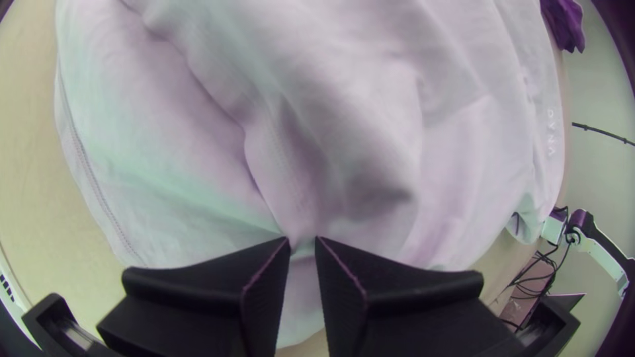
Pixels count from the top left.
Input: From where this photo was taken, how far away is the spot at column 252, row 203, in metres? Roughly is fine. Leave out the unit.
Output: 0.11
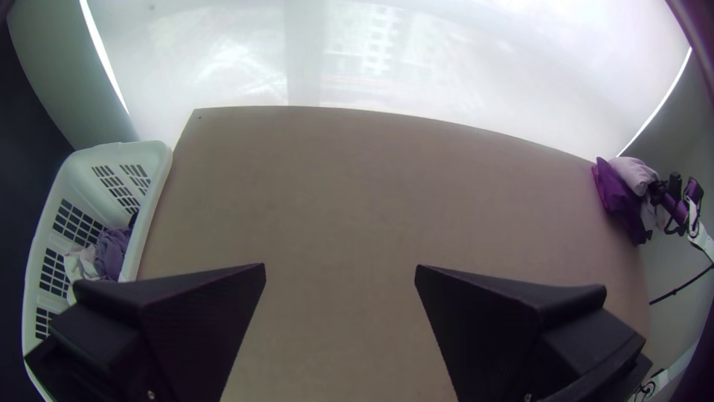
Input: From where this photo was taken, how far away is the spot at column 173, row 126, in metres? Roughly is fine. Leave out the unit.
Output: 0.65
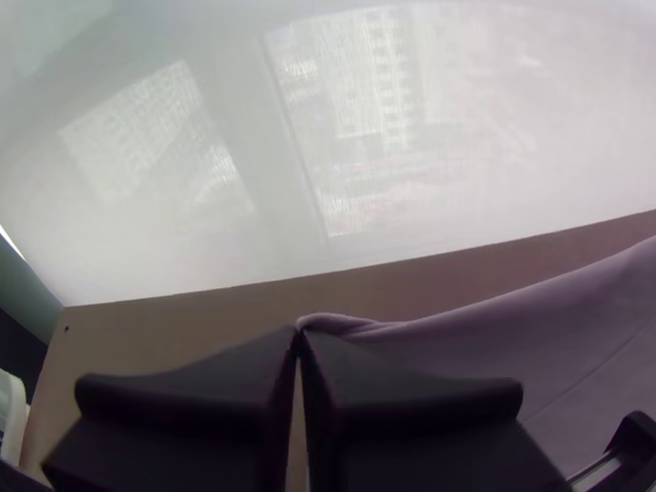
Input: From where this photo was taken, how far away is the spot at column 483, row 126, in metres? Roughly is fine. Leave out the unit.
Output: 0.34
